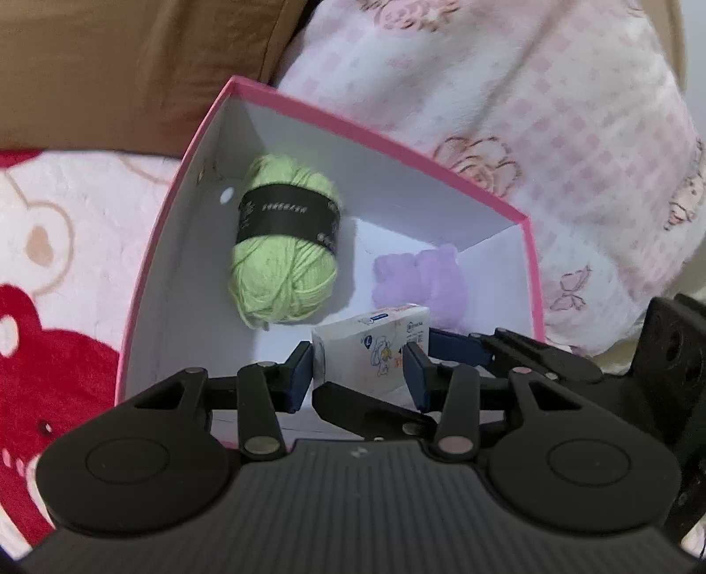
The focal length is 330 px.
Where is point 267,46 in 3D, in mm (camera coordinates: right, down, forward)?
(-68, -172, 202)

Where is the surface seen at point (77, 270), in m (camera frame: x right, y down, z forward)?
(-0.205, -0.002, 0.177)

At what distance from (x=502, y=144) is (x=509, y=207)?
0.057 m

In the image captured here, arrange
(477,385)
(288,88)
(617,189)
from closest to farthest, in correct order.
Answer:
(477,385)
(288,88)
(617,189)

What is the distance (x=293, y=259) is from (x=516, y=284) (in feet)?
0.670

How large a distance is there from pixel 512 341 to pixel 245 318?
17.4 centimetres

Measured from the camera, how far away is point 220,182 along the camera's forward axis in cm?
25.7

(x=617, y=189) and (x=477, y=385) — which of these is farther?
(x=617, y=189)

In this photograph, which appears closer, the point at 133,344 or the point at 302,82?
the point at 133,344

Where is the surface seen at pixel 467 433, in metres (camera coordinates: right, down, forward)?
(0.025, 0.036, 0.064)

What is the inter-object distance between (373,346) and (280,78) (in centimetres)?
23.0

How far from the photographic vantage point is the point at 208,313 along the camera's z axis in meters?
0.224

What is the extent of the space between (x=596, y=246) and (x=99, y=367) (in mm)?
497

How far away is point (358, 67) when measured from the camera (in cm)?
21.2

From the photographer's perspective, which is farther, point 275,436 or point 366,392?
point 366,392

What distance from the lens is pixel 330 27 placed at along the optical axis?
206mm

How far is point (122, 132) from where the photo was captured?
192 mm

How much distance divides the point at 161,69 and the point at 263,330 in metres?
0.210

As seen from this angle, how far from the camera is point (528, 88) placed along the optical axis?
8.50 inches

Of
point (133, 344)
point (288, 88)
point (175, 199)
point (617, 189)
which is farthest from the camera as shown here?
point (617, 189)

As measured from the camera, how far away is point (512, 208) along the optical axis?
271 mm

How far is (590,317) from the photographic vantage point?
0.365 metres

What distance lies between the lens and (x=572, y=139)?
240 mm
